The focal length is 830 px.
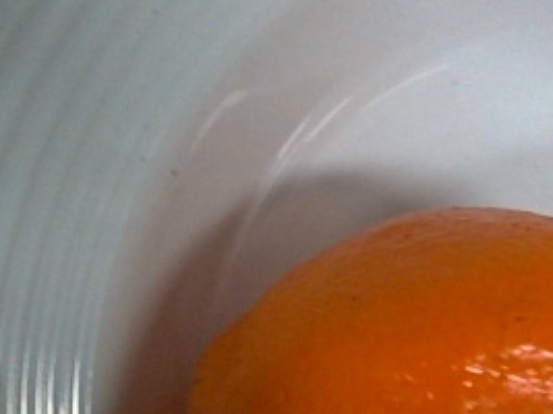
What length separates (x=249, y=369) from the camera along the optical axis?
0.308ft

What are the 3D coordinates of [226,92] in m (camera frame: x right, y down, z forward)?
(-0.007, -0.016, 0.122)

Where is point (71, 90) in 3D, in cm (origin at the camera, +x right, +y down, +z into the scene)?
(-2.5, -1.4, 10.9)

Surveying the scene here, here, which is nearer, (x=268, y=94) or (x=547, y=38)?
(x=268, y=94)

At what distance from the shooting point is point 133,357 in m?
0.12

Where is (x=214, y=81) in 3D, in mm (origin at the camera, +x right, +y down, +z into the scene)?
(-8, -17, 120)

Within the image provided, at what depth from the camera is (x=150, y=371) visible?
0.12 metres

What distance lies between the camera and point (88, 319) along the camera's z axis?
11.0 cm

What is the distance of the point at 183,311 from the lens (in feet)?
0.40

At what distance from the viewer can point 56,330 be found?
0.351 feet

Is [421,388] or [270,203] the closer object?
[421,388]

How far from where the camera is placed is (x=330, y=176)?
0.14 metres

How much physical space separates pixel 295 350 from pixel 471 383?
0.02m

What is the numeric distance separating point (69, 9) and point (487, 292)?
0.06m

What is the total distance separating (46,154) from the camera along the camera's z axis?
10.8 cm

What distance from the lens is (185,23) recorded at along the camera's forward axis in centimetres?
11.6

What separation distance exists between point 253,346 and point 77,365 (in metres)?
0.03

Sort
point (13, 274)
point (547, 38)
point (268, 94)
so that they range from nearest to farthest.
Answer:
1. point (13, 274)
2. point (268, 94)
3. point (547, 38)

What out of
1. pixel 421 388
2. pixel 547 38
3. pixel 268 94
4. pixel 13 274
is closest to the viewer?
pixel 421 388

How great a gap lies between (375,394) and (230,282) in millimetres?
49

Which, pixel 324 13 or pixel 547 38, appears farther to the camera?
pixel 547 38

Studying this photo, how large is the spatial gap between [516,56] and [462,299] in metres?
0.07

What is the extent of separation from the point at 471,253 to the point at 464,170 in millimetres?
56
